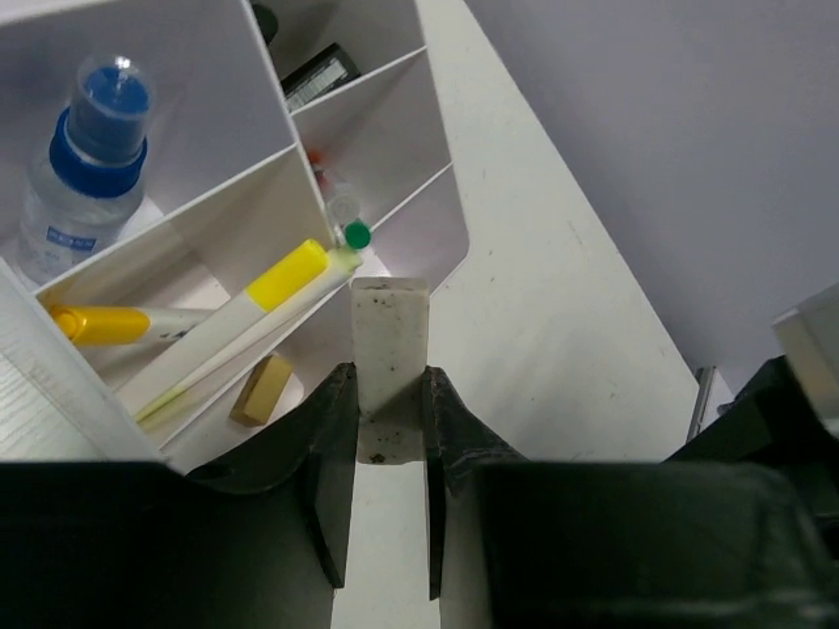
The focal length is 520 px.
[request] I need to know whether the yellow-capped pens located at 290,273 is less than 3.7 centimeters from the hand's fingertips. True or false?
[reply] False.
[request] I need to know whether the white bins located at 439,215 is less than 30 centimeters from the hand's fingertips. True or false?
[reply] True.
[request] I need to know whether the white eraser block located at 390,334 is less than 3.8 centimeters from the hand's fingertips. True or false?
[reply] True.
